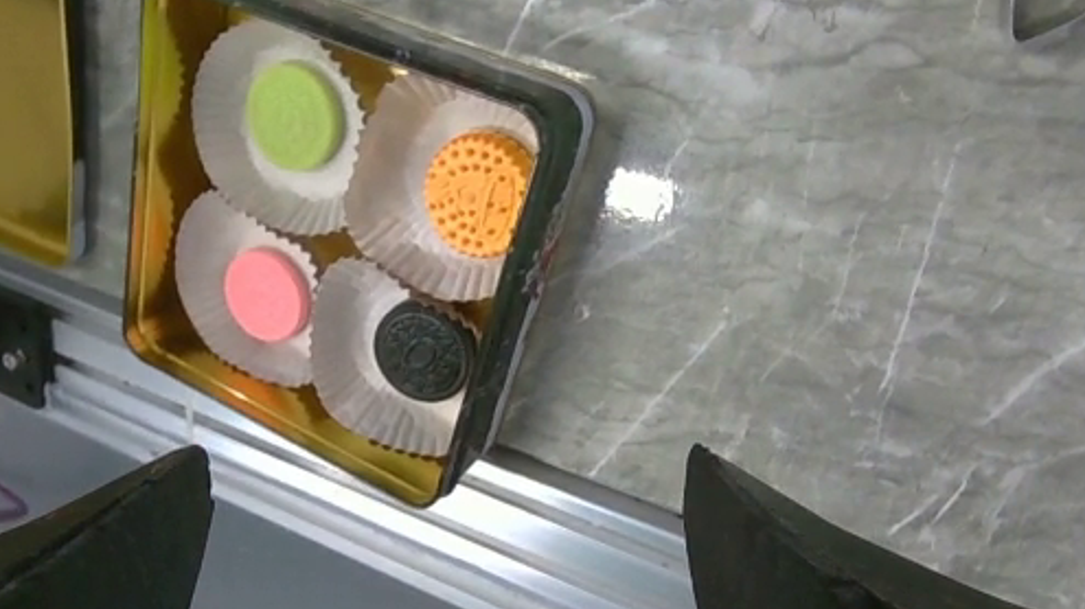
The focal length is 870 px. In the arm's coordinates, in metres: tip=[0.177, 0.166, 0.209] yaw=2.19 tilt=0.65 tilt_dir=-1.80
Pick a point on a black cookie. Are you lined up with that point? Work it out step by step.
Black cookie: at (424, 351)
Spot straight below the gripper: (711, 218)
Gap right in the picture ≈ -0.112 m
Gap up in the picture ≈ -0.065 m
Picture right, in the arm's axes = (cos(yaw), sin(yaw)) = (cos(2.19), sin(2.19)) = (-0.580, 0.814)
Picture up, in the arm's axes = (-sin(yaw), cos(yaw)) = (-0.814, -0.580)
Move = gap right * picture right + gap up * picture up = -0.112 * (-0.580, 0.814) + (-0.065) * (-0.814, -0.580) = (0.118, -0.053) m
Target = tip + move = (0.177, 0.166) + (0.118, -0.053) = (0.295, 0.113) m
Distance to move = sqrt(0.118^2 + (-0.053)^2) = 0.129 m
Lined up (within 0.02 m)? 0.129 >= 0.02, so no
